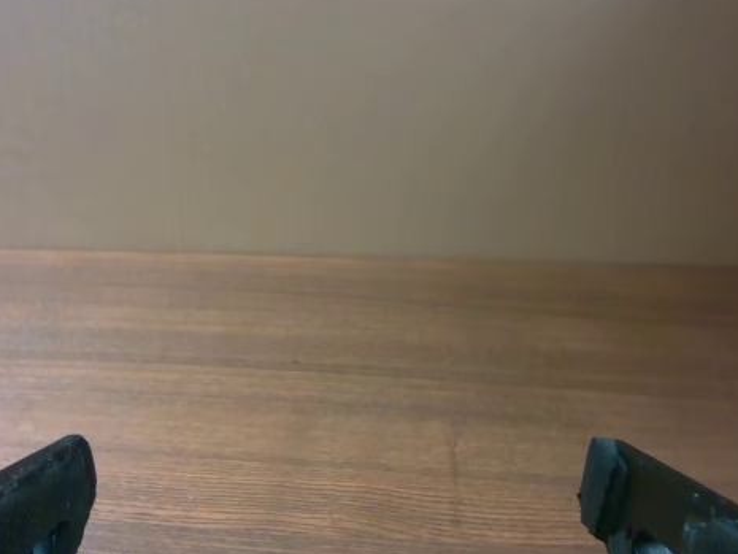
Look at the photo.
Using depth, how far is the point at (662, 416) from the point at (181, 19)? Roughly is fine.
567 mm.
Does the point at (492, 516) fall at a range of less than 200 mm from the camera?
No.
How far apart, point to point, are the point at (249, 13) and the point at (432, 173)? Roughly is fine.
256 mm.
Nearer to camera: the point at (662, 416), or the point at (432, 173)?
The point at (662, 416).
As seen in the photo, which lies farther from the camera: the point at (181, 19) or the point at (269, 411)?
The point at (181, 19).
